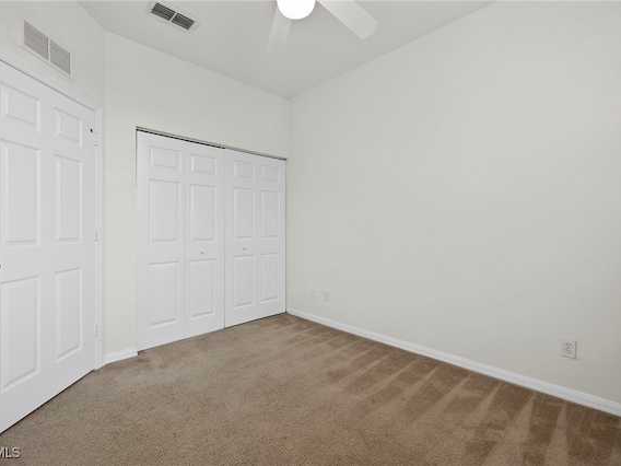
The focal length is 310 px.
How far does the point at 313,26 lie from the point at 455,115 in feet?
4.69

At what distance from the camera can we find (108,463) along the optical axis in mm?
1490

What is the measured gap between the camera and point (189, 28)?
2.61 m

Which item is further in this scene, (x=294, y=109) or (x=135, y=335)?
(x=294, y=109)

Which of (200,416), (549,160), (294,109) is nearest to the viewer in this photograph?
(200,416)

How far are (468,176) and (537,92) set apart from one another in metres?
0.71

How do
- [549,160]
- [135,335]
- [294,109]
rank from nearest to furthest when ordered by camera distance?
[549,160], [135,335], [294,109]

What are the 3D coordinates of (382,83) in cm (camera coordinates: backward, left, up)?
(-318, -72, 152)

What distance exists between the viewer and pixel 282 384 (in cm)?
232

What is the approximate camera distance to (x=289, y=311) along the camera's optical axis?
4.20 meters

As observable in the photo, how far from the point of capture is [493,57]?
97.8 inches

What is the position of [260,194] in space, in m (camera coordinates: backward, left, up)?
(-3.91, 0.64, 0.50)

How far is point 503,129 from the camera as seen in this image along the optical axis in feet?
8.04

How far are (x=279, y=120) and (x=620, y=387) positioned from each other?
3960mm

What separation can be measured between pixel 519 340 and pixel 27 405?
134 inches

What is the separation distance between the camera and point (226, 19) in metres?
2.51

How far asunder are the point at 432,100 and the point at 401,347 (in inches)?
91.4

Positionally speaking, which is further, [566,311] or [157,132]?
[157,132]

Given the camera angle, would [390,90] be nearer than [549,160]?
No

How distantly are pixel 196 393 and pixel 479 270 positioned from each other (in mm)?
2387

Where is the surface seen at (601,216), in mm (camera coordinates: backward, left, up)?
(-2089, -1873, 109)

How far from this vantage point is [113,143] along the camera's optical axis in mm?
2617

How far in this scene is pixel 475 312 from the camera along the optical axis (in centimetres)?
262
